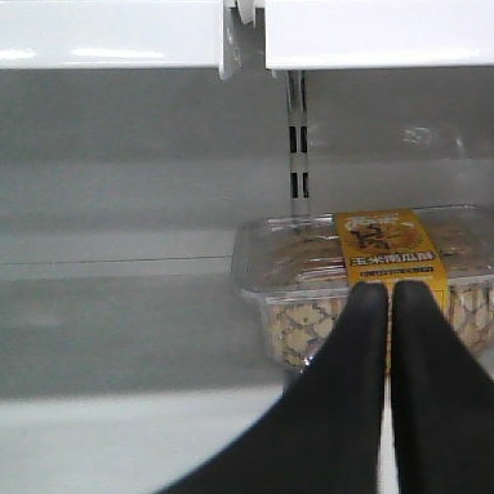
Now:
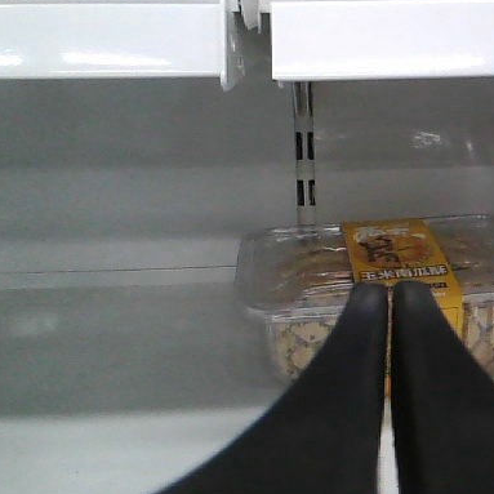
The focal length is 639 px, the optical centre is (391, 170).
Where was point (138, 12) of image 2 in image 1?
[143, 7]
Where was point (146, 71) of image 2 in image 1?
[150, 62]
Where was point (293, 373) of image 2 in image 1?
[287, 354]
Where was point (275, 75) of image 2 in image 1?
[269, 65]
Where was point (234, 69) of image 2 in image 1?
[231, 60]
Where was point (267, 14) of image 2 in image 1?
[262, 9]
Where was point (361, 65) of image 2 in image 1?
[348, 55]
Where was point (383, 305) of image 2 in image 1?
on the gripper
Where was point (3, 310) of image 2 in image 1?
[5, 298]
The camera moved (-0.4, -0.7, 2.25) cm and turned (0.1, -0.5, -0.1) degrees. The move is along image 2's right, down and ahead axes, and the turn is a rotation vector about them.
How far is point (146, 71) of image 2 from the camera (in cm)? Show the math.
Same point in image 1: (150, 62)
Lens distortion: small
With the camera's turn undone = (150, 62) rotated by (-0.1, 0.5, 0.1) degrees = (157, 63)
Disparity in x = 157 - 146 = 11 px
Pixels from centre = 157 - 391 = -234 px
Depth = (focal length * move right - pixels from centre * move ahead) / disparity = (639 * (-0.4) - (-234) * 2.25) / 11 = (-255.6 - (-526.5)) / 11 = 270.9 / 11 = 24.6 cm
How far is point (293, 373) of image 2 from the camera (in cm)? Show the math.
Same point in image 1: (287, 354)
Lens distortion: small
With the camera's turn undone = (287, 354) rotated by (-0.1, 0.5, 0.1) degrees = (292, 355)
Disparity in y = 355 - 373 = -18 px
Pixels from centre = 355 - 170 = 185 px
Depth = (focal length * move down - pixels from centre * move ahead) / disparity = (639 * (-0.7) - 185 * 2.25) / (-18) = (-447.3 - 416.25) / (-18) = -863.55 / (-18) = 48.0 cm
